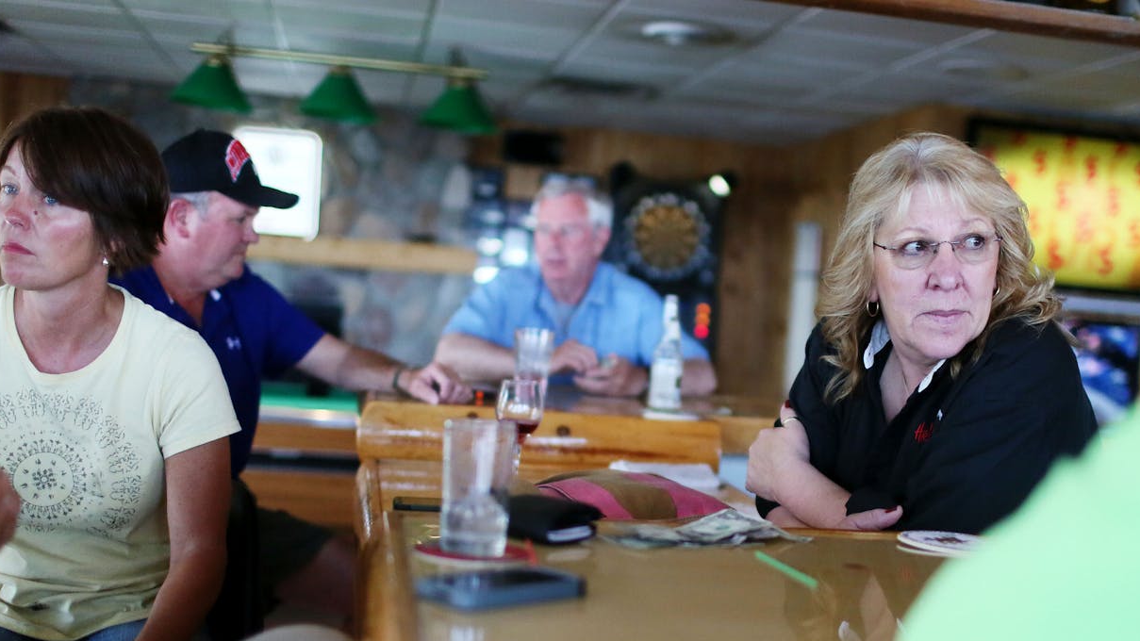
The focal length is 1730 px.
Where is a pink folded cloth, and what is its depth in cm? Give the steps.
Position in the image: (631, 495)
Edge pixels: (538, 484), (726, 507)
Size in the image = √((726 − 538)² + (507 − 484)²) = 189 px
Real size ≈ 23.7 cm
Depth = focal length × real size ÷ size in the image = 1730 × 23.7 ÷ 189 = 216.9 cm
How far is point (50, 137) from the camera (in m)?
2.103
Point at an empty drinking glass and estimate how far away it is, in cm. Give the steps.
Position in the image: (477, 485)
Edge pixels: (471, 555), (481, 419)
Size in the image = √((481 − 471)² + (555 − 419)²) = 136 px
Real size ≈ 13.6 cm
Depth = focal length × real size ÷ size in the image = 1730 × 13.6 ÷ 136 = 173.0 cm
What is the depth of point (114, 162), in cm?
213.0
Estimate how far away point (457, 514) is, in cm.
171.1
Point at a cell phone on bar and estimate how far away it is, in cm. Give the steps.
Position in the image: (500, 588)
Edge pixels: (416, 590), (583, 583)
Size in the image = √((583 − 416)² + (590 − 583)²) = 167 px
Real size ≈ 15.6 cm
Depth = focal length × real size ÷ size in the image = 1730 × 15.6 ÷ 167 = 161.6 cm
